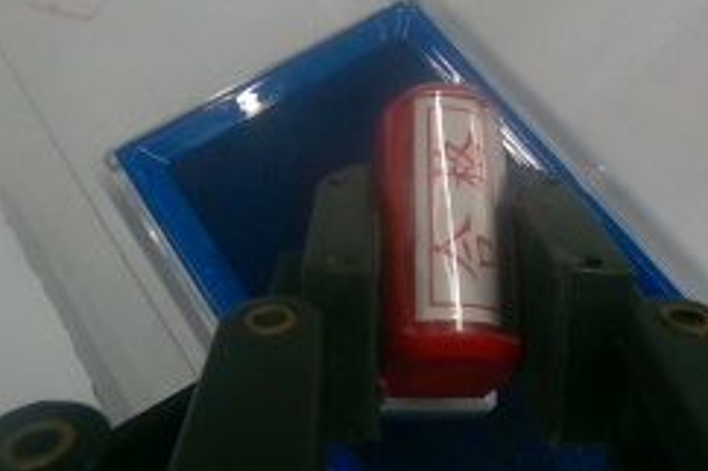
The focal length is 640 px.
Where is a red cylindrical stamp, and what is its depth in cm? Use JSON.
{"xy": [449, 349], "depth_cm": 8.2}
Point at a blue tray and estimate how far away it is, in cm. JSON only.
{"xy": [220, 174], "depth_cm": 14.0}
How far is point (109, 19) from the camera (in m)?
0.176
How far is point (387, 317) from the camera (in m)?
0.086
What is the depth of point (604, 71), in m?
0.182
